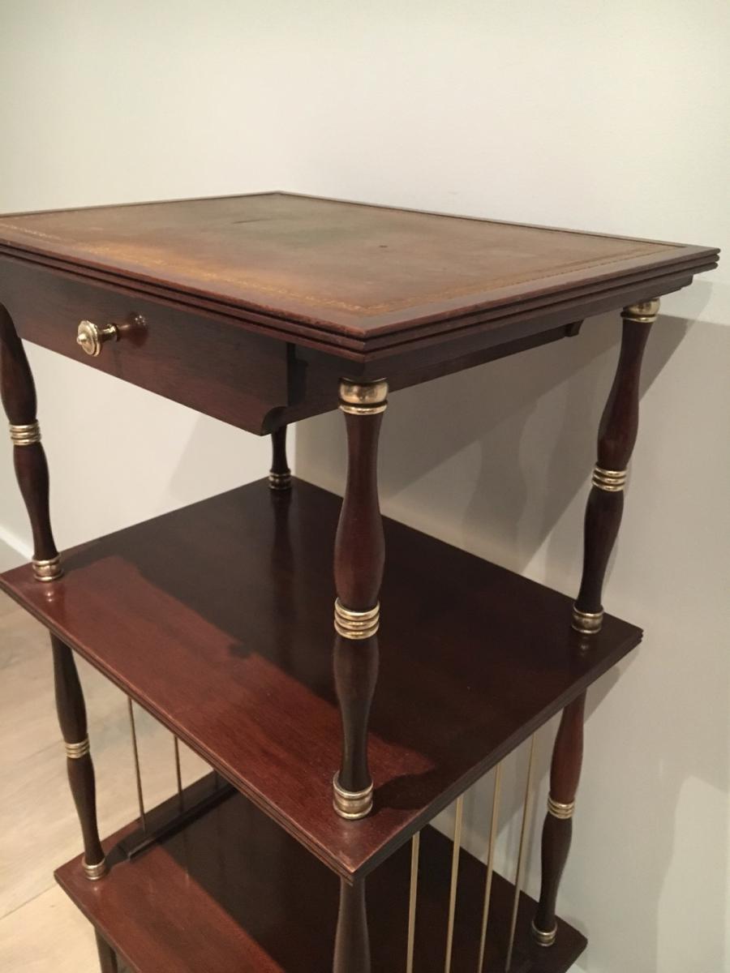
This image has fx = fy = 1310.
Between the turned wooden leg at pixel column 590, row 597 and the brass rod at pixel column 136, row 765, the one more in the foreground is the turned wooden leg.
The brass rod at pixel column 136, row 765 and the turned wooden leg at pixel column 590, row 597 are 44.7 cm apart.
